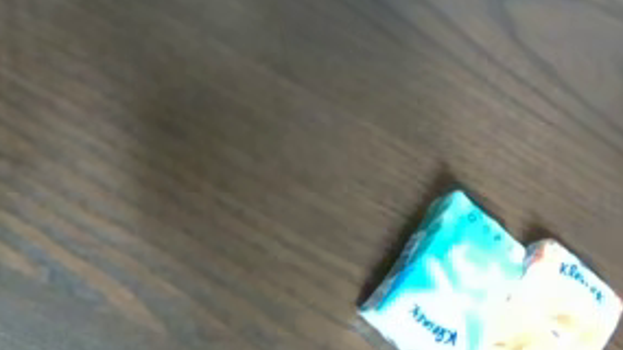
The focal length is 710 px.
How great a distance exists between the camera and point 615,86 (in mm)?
432

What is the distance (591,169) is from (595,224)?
32mm

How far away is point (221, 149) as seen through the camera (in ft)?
1.15

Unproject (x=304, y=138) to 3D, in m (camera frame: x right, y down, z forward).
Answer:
(-0.004, -0.019, 0.365)

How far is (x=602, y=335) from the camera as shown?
14.04 inches

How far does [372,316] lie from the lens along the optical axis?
334mm

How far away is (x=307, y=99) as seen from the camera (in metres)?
0.37

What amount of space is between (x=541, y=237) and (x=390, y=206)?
0.293ft

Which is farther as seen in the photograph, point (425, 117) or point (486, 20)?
point (486, 20)

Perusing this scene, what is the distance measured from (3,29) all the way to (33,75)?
27mm

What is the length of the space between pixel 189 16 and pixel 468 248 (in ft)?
0.59

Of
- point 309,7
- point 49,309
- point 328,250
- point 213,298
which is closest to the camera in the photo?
point 49,309

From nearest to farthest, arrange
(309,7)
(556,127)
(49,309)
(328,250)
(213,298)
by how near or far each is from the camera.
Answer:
(49,309), (213,298), (328,250), (309,7), (556,127)

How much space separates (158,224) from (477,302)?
155 millimetres

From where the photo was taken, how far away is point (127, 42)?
0.35m

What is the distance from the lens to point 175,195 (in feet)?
1.11

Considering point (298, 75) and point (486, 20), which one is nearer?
point (298, 75)

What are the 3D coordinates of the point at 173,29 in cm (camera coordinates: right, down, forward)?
(-7.0, -7.4, 35.7)

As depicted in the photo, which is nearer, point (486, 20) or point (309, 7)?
point (309, 7)

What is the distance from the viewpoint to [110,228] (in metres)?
0.33

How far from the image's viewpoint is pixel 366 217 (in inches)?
14.37

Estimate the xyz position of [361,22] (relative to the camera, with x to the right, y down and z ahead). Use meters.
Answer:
(0.027, -0.083, 0.391)

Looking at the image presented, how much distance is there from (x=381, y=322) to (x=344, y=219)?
0.186ft
